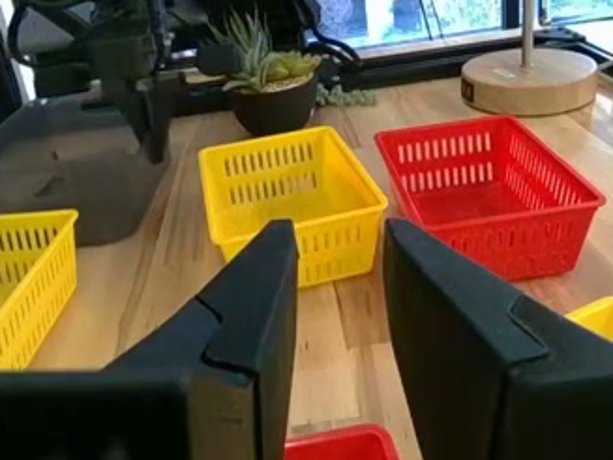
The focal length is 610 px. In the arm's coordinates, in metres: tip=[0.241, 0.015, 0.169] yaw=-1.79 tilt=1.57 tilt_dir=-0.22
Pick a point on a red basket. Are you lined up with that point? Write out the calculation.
Red basket: at (490, 192)
Going straight down, the gripper lands: below the image
Gap right in the image ≈ 0.135 m
Gap up in the image ≈ 0.346 m
Image right, in the arm's axes = (cos(yaw), sin(yaw)) = (cos(-1.79), sin(-1.79)) = (-0.217, -0.976)
Image up, in the arm's axes = (-sin(yaw), cos(yaw)) = (0.976, -0.217)
Move = gap right * image right + gap up * image up = 0.135 * (-0.217, -0.976) + 0.346 * (0.976, -0.217) = (0.308, -0.207) m
New position = tip + move = (0.241, 0.015) + (0.308, -0.207) = (0.549, -0.192) m
Distance to move = sqrt(0.308^2 + (-0.207)^2) = 0.371 m
Lined up (within 0.02 m)? 0.371 >= 0.02, so no
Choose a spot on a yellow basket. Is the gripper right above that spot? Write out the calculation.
Yellow basket: at (289, 175)
Going straight down, the gripper lands: below the image
Gap right in the image ≈ -0.025 m
Gap up in the image ≈ 0.383 m
Image right, in the arm's axes = (cos(yaw), sin(yaw)) = (cos(-1.79), sin(-1.79)) = (-0.217, -0.976)
Image up, in the arm's axes = (-sin(yaw), cos(yaw)) = (0.976, -0.217)
Move = gap right * image right + gap up * image up = -0.025 * (-0.217, -0.976) + 0.383 * (0.976, -0.217) = (0.379, -0.059) m
New position = tip + move = (0.241, 0.015) + (0.379, -0.059) = (0.620, -0.044) m
Distance to move = sqrt(0.379^2 + (-0.059)^2) = 0.384 m
Lined up (within 0.02 m)? 0.384 >= 0.02, so no
